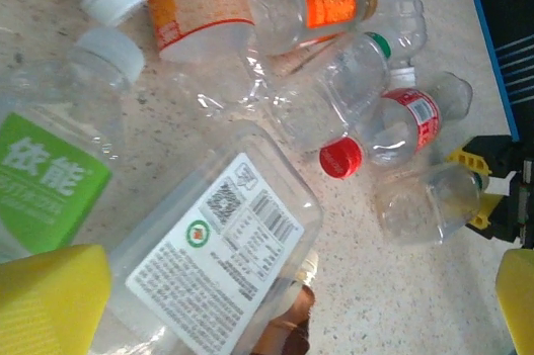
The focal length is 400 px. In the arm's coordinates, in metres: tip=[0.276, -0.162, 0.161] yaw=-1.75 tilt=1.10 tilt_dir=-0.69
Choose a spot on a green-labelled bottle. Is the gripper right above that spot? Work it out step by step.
Green-labelled bottle: pixel (39, 185)
Spot straight below the gripper: (134, 277)
Gap right in the image ≈ -0.042 m
Gap up in the image ≈ 0.029 m
Image right, in the arm's axes = (cos(yaw), sin(yaw)) = (cos(-1.75), sin(-1.75)) = (-0.178, -0.984)
Image up, in the arm's axes = (-sin(yaw), cos(yaw)) = (0.984, -0.178)
Move = gap right × image right + gap up × image up = -0.042 × (-0.178, -0.984) + 0.029 × (0.984, -0.178) = (0.036, 0.036) m
Target = tip + move = (0.276, -0.162) + (0.036, 0.036) = (0.312, -0.126) m
Length of the move = √(0.036² + 0.036²) = 0.051 m
Lined up (within 0.02 m)? 0.051 ≥ 0.02, so no
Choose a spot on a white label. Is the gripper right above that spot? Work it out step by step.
White label: pixel (227, 250)
Spot straight below the gripper: (134, 277)
Gap right in the image ≈ 0.044 m
Gap up in the image ≈ 0.014 m
Image right, in the arm's axes = (cos(yaw), sin(yaw)) = (cos(-1.75), sin(-1.75)) = (-0.178, -0.984)
Image up, in the arm's axes = (-sin(yaw), cos(yaw)) = (0.984, -0.178)
Move = gap right × image right + gap up × image up = 0.044 × (-0.178, -0.984) + 0.014 × (0.984, -0.178) = (0.006, -0.046) m
Target = tip + move = (0.276, -0.162) + (0.006, -0.046) = (0.282, -0.208) m
Length of the move = √(0.006² + (-0.046)²) = 0.046 m
Lined up (within 0.02 m)? 0.046 ≥ 0.02, so no
